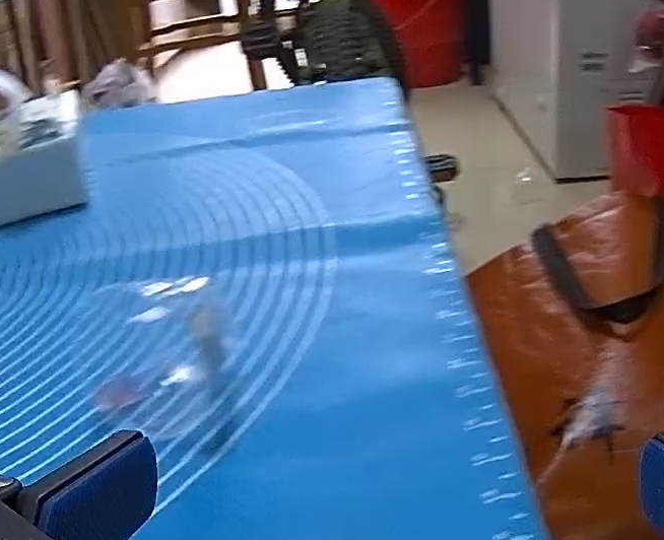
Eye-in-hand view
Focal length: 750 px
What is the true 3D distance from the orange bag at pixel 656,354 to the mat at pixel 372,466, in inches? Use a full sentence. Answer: The distance from the orange bag at pixel 656,354 to the mat at pixel 372,466 is 18.3in.
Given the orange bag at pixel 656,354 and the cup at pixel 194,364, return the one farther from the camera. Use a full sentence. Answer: From the camera's viewpoint, the farther of the orange bag at pixel 656,354 and the cup at pixel 194,364 is the orange bag.
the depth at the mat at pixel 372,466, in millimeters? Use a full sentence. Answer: The distance between the lens and the mat at pixel 372,466 is 273mm.
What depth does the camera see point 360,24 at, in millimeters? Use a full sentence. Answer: Point 360,24 has a depth from the camera of 898mm.
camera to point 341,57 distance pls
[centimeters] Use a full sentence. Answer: The camera is separated from point 341,57 by 80.8cm.
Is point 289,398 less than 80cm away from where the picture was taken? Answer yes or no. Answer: yes
